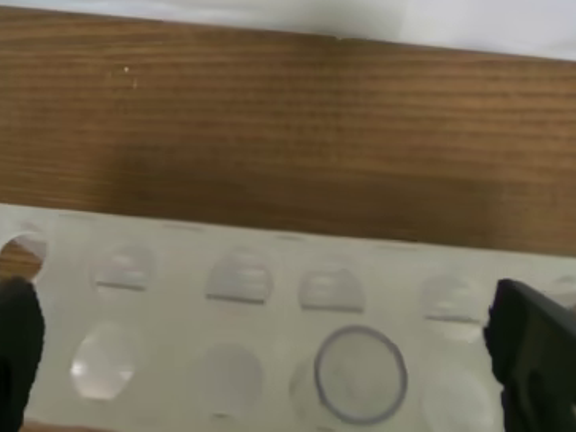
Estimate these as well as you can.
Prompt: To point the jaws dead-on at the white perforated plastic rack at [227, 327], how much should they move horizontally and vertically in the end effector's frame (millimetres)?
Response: Left 10 millimetres and down 33 millimetres

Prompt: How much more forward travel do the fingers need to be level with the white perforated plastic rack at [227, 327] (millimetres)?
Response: 26 millimetres

